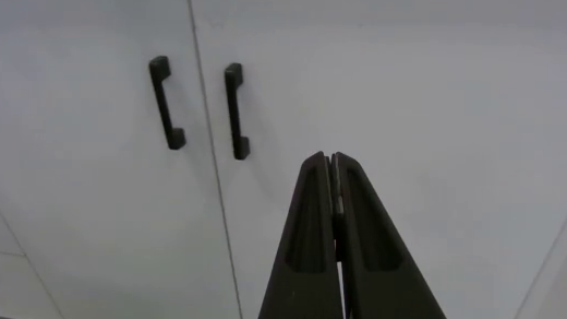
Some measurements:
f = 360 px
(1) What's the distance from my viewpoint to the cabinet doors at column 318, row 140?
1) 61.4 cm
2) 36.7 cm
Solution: 2)
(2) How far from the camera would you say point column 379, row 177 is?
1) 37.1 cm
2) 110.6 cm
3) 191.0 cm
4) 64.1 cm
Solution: 1)
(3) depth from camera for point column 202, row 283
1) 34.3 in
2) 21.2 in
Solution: 2)
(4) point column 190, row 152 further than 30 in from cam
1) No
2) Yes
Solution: 1)
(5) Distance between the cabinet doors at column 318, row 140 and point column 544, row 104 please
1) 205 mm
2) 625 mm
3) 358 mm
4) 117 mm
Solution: 1)
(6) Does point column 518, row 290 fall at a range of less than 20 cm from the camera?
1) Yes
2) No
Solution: 2)
